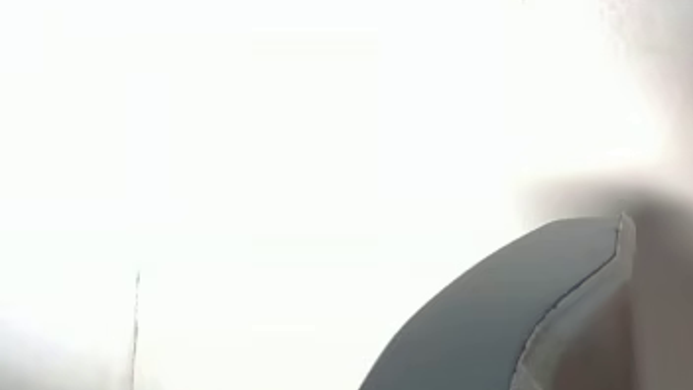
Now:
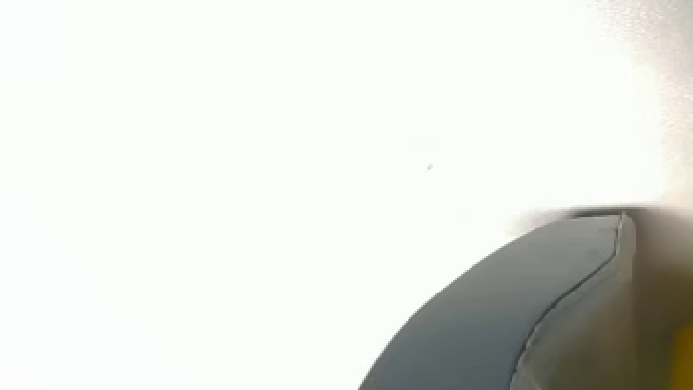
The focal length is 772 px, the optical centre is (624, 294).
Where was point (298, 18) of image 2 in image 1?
out of view
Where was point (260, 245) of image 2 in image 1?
out of view
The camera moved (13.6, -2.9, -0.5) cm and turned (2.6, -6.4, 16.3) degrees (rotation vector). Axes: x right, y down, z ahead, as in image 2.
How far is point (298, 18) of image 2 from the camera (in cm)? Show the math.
In image 1: out of view, so can't triangulate
Estimated depth ≈ 12.8 cm
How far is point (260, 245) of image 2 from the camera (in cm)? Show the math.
In image 1: out of view, so can't triangulate
Estimated depth ≈ 15.1 cm
